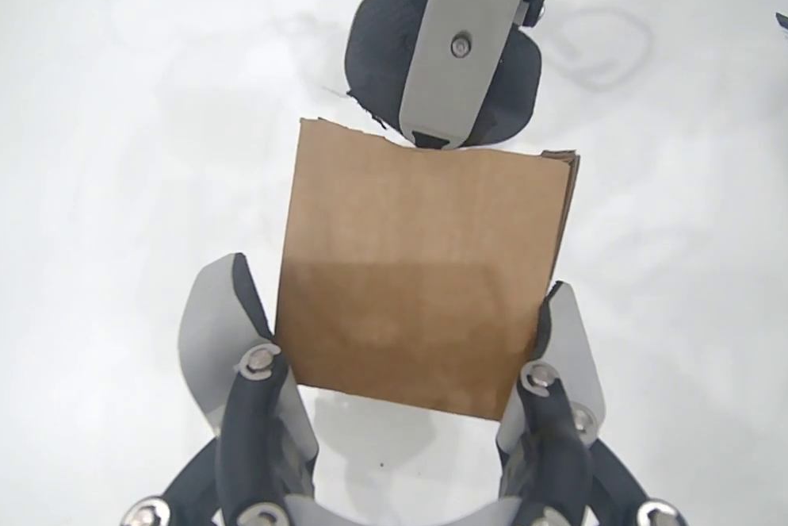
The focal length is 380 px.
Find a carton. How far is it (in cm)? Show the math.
Position in the image: (430, 228)
Edge pixels: (283, 251), (547, 288)
Apparent span = √((547 − 283)² + (288 − 251)²) = 267 px
Actual span ≈ 7.7 cm
Depth = focal length × actual span / apparent span = 380 × 7.7 / 267 = 11.0 cm
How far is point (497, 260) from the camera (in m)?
0.108
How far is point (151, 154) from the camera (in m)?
0.218
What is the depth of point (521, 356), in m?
0.108
